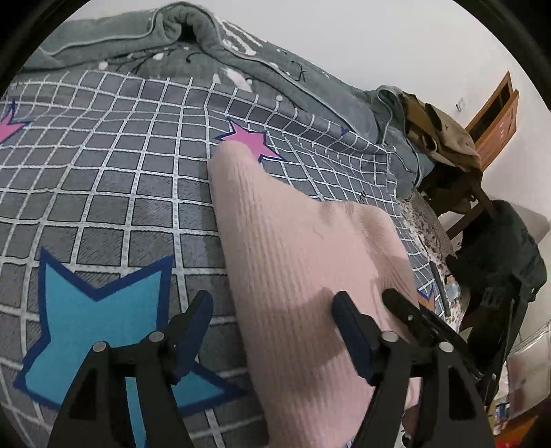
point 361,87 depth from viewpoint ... 67.3cm
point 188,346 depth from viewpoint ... 7.6cm
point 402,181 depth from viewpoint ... 54.9cm
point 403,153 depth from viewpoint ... 50.6cm
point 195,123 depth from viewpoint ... 26.9cm
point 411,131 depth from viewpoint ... 47.6cm
